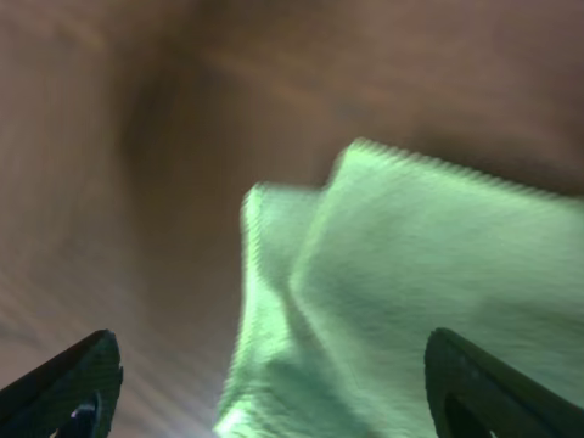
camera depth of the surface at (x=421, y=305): 17 cm.
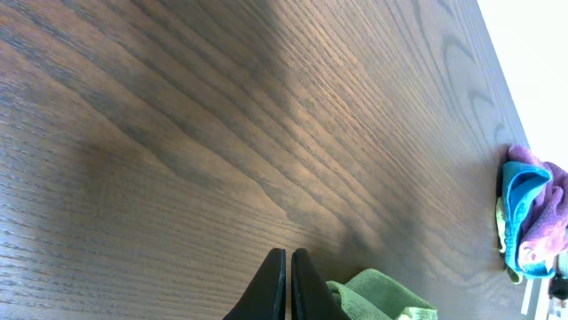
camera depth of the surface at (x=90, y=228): 13 cm.
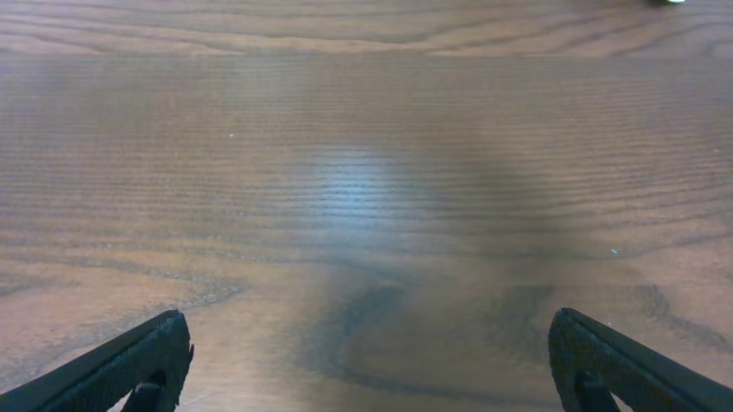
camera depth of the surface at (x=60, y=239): 20 cm.
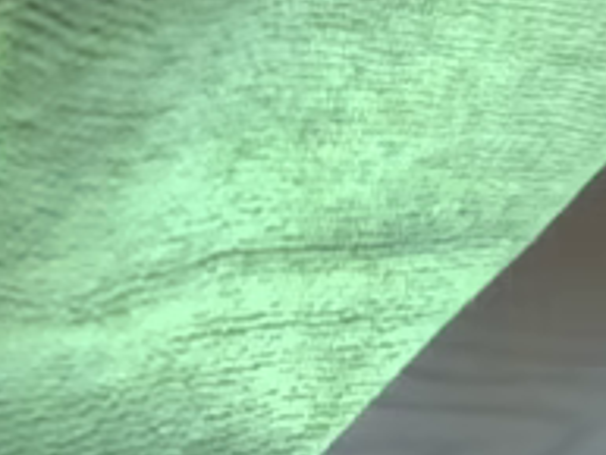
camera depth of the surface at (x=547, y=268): 27 cm.
